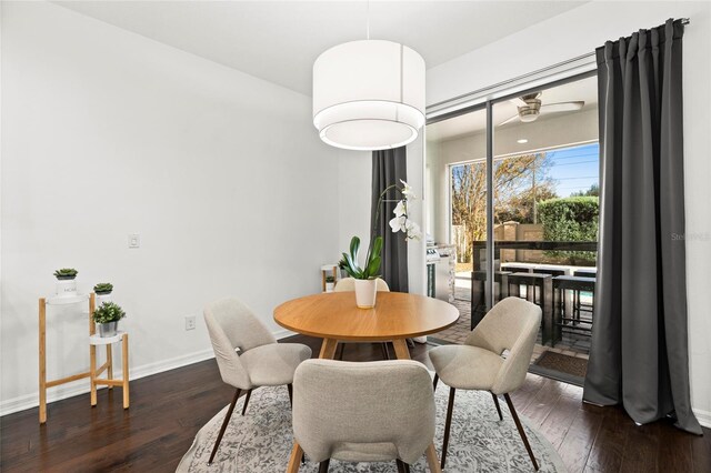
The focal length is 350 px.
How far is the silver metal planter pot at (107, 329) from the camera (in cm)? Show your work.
Opposite edges: (97, 328), (117, 328)
Actual size ≈ 13.6 cm
Size in pixels = 117 − 97 = 20 px
Depth = focal length × actual size / size in pixels = 350 × 13.6 / 20 = 238.0 cm
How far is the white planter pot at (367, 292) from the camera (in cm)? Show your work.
Opposite edges: (366, 279), (366, 309)
Actual size ≈ 16.8 cm
Size in pixels = 309 − 279 = 30 px
Depth = focal length × actual size / size in pixels = 350 × 16.8 / 30 = 196.0 cm
